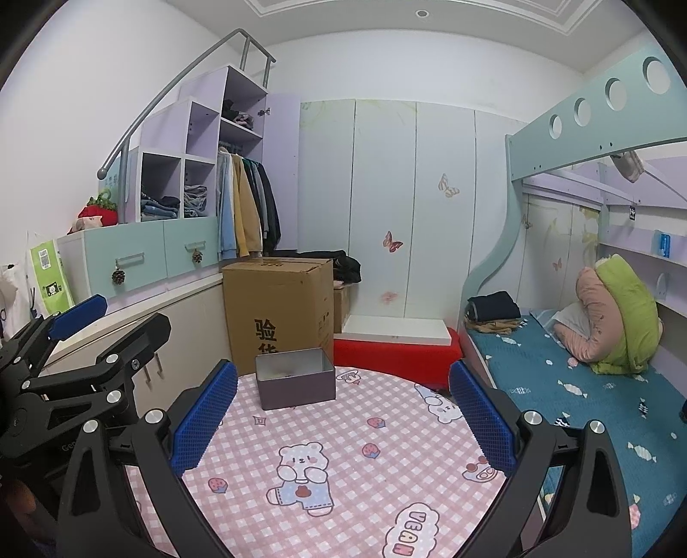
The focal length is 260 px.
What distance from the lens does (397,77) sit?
1.362 metres

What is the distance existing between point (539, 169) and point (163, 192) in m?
1.831

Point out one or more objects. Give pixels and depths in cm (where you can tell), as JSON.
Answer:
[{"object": "bed", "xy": [580, 386]}, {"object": "pink checked bear-print cloth", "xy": [344, 472], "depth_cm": 30.8}]

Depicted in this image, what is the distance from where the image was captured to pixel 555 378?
869mm

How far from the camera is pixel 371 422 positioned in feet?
1.360

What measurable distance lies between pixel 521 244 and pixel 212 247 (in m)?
1.862

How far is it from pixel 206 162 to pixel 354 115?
0.996 metres

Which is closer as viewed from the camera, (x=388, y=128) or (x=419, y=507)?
(x=419, y=507)

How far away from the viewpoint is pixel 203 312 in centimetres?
103.3

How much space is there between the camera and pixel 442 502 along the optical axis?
24.2cm

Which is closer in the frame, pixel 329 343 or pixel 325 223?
pixel 329 343

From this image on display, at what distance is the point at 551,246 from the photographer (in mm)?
1429

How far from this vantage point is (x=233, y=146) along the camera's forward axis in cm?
149.0

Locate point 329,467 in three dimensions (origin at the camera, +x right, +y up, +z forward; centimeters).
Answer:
(-2.2, -25.7, 31.8)

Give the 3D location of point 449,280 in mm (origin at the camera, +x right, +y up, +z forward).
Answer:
(688, 47, 1647)

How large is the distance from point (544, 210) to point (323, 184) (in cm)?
153.3

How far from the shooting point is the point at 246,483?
27.3cm

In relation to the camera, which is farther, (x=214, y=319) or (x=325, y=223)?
(x=325, y=223)
